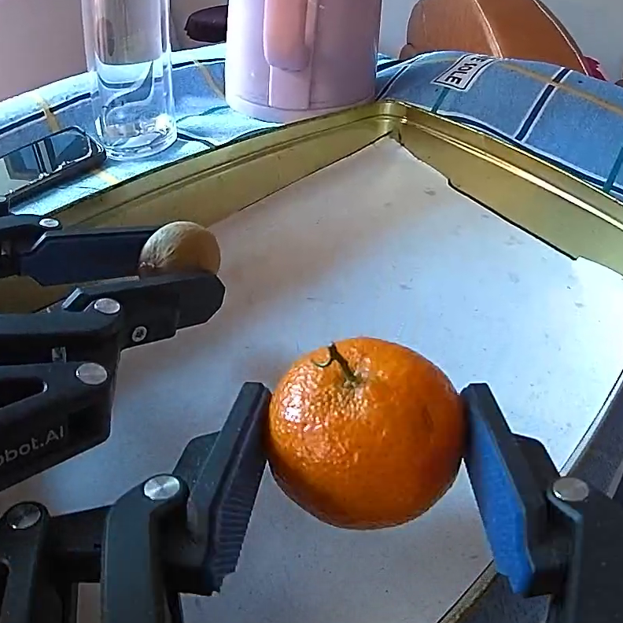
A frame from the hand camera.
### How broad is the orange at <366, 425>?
4.3 centimetres

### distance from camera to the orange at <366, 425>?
Its depth is about 9.3 centimetres.

